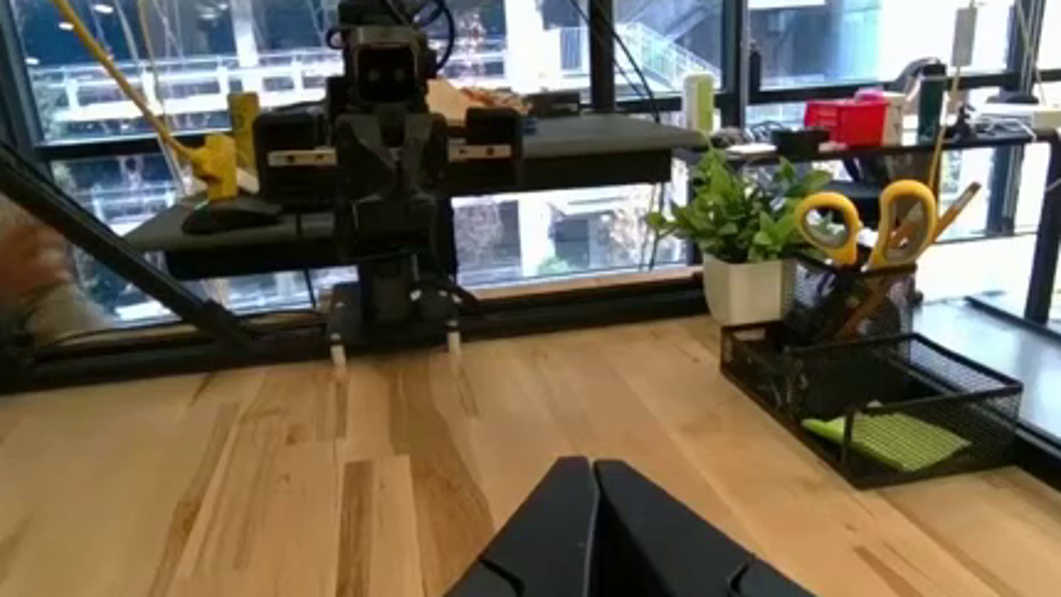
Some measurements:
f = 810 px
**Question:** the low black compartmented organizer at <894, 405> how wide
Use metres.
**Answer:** Approximately 0.169 m.

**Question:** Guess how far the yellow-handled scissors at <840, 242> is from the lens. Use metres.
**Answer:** The yellow-handled scissors at <840, 242> sits about 0.569 m away.

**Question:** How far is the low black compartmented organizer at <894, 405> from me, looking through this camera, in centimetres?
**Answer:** Roughly 46.6 cm from the viewpoint.

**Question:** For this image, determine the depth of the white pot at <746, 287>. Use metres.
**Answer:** 0.715 m, roughly.

